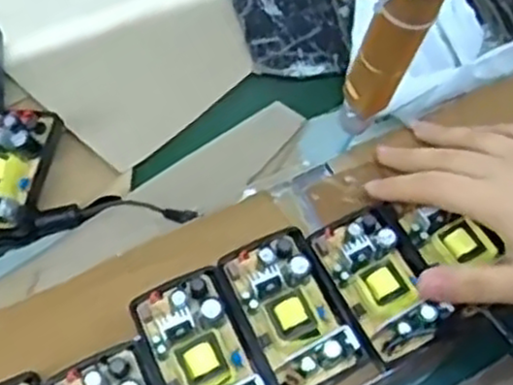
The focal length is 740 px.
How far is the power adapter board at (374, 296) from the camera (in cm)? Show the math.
Edges: (345, 220), (425, 345)
Physical size ≈ 7.8 cm
Size in the image = √((425 − 345)² + (345 − 220)²) = 148 px
Depth = focal length × physical size ÷ size in the image = 740 × 7.8 ÷ 148 = 39.0 cm
